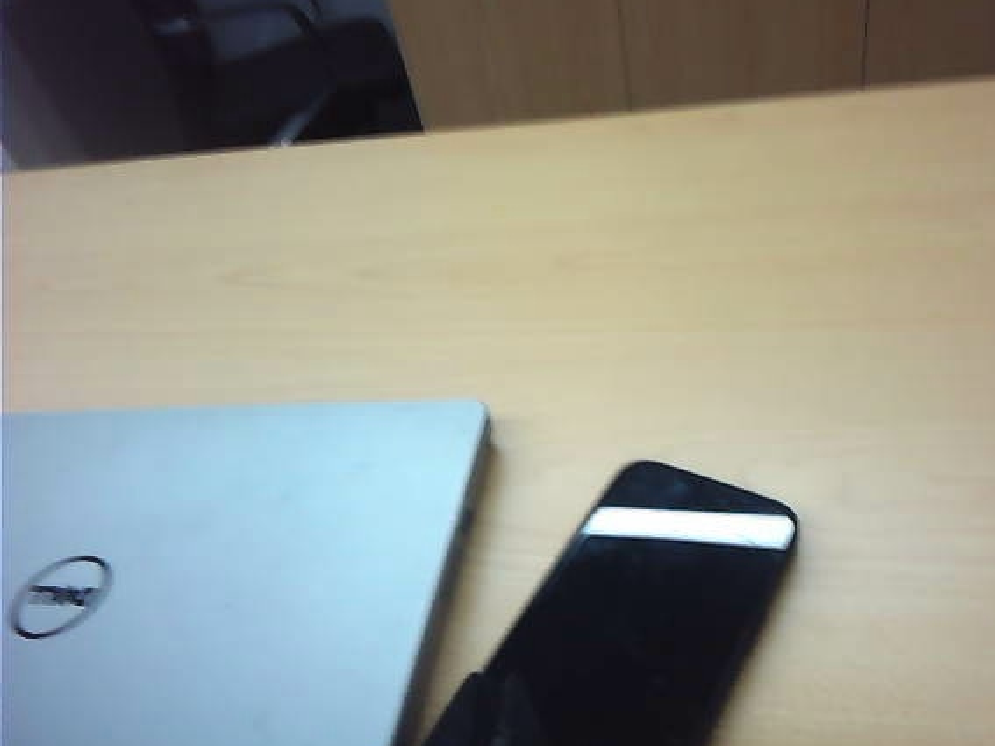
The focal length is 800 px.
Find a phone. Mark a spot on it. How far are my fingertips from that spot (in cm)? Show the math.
Where the fingertips would meet: pixel (497, 710), depth ≈ 9.6 cm
Phone: pixel (676, 632), depth ≈ 28.5 cm
Forward = object depth - fingertip depth = 28.5 - 9.6 = 18.9 cm
Right of the fingertips ≈ 4.6 cm
Down from the fingertips ≈ 4.6 cm
Straight-line distance = √(forward² + right² + down²) = √(18.9² + 4.6² + 4.6²) = 20.0 cm
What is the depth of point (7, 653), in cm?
31.3
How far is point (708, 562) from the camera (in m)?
0.305
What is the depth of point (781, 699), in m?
0.274
